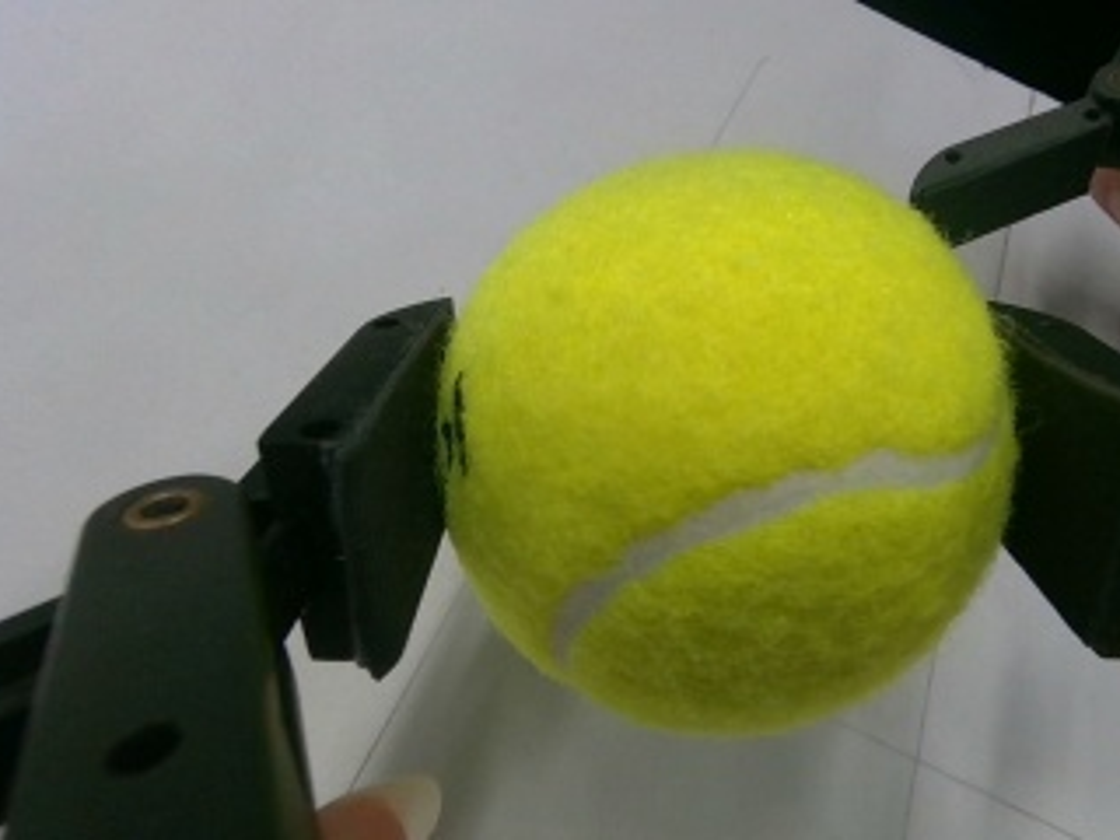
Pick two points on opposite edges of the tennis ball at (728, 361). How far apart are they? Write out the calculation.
Real span ≈ 5.4 cm
Endpoints: (728, 152), (728, 733)
Span in pixels = 733 - 152 = 581 px
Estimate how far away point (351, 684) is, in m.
0.125
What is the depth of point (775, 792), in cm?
13.6
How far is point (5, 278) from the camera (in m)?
0.140
